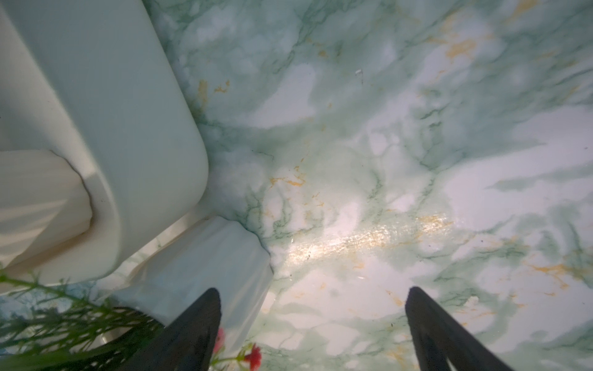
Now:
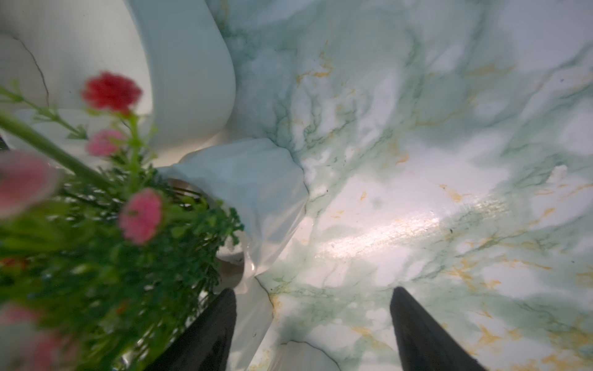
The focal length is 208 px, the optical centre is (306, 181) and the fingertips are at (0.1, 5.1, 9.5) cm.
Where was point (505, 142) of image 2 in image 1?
[438, 272]
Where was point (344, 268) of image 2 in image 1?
[300, 337]
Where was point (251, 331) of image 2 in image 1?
out of view
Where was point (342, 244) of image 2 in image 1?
[300, 318]
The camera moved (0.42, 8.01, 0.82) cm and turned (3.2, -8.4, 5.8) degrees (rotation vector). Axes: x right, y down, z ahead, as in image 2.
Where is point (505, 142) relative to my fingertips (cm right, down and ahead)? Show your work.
In image 1: (438, 272)
Lens distortion: small
Corrected for the turn = (438, 272) rotated by (-3.2, 8.4, -5.8) degrees = (501, 281)
Parallax in y = 281 − 142 = 139 px
Pixels from centre = 281 − 181 = 100 px
Depth = (focal length × move down − pixels from centre × move ahead) ÷ parallax = (208 × 8.01 − 100 × 0.82) ÷ 139 = (1666.08 − 82) ÷ 139 = 1584.08 ÷ 139 = 11.4 cm
Right of the camera = (x − centre x) × depth ÷ focal length = (505 − 306) × 11.4 ÷ 208 = 10.9 cm
Down from the camera = (y − centre y) × depth ÷ focal length = (142 − 181) × 11.4 ÷ 208 = -2.1 cm
From the fingertips = (right, down, depth) − fingertips = (10.9, -2.1, 11.4) − (0.1, 5.1, 9.5) = (10.8, -7.2, 1.9) cm
Is that point where the fingertips would close? no
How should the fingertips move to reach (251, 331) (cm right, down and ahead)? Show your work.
In image 1: out of view, so can't triangulate
Depth ≈ 20.0 cm
Right of the camera ≈ -5.4 cm
Down from the camera ≈ 13.5 cm
From the fingertips = (right, down, depth) − fingertips = (-5.4, 13.5, 20.0) − (0.1, 5.1, 9.5) = (-5.5, 8.4, 10.5) cm
Is that point where the fingertips would close? no
